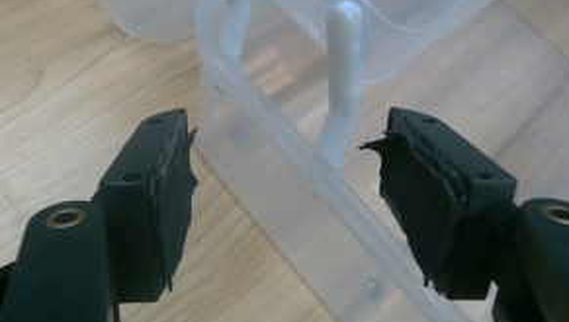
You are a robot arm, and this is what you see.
Q: distance between the spot at (292, 90) and the spot at (6, 71) (cm)? Roughly is fine. Don't use digits. eighteen centimetres
Q: distance between the spot at (118, 18) and the spot at (364, 172) (cm)? Roughly is fine. Don't use digits. nineteen centimetres
Q: distance between the spot at (274, 242) and the spot at (331, 65) (cm)? Roughly is fine. Don't use digits. thirteen centimetres
50 centimetres — is the spot at (364, 172) closer than that to the camera? yes
depth of the spot at (118, 18)
I need it in cm. Roughly is fine. Don't use digits. twenty-seven centimetres
Compute the depth of the spot at (241, 155) in camera coordinates. I need it in cm. Roughly is fine. Don't use digits. twenty-two centimetres
What is the range offset of the spot at (274, 242) behind the spot at (331, 65) (cm)? Roughly is fine. Don't use digits. ten centimetres
How far off is the spot at (6, 71) from whoever took this picture (cm)? Roughly is fine. Don't use digits. twenty-four centimetres
